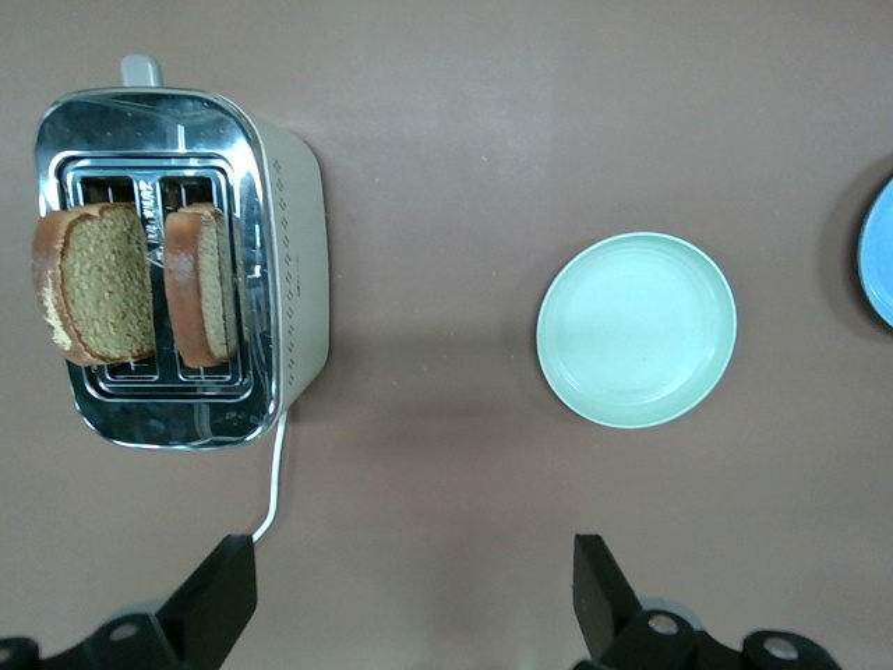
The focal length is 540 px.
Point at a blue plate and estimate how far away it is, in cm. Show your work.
Pixel: (636, 327)
Endpoints: (564, 402), (708, 258)
Apparent size = √((708 − 564)² + (402 − 258)²) = 204 px
Actual size ≈ 20.0 cm
Depth = focal length × actual size / apparent size = 540 × 20.0 / 204 = 52.9 cm
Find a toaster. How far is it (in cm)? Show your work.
Pixel: (156, 147)
Endpoints: (171, 88), (202, 448)
Apparent size = √((202 − 171)² + (448 − 88)²) = 361 px
Actual size ≈ 24.5 cm
Depth = focal length × actual size / apparent size = 540 × 24.5 / 361 = 36.6 cm
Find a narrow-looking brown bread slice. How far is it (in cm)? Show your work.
Pixel: (88, 251)
Endpoints: (83, 207), (100, 364)
Apparent size = √((100 − 83)² + (364 − 207)²) = 158 px
Actual size ≈ 10.0 cm
Depth = focal length × actual size / apparent size = 540 × 10.0 / 158 = 34.2 cm
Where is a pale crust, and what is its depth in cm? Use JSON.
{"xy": [50, 236], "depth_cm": 31.9}
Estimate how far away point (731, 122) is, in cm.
51.4
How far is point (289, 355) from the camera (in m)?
0.410
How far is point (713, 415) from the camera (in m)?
0.576
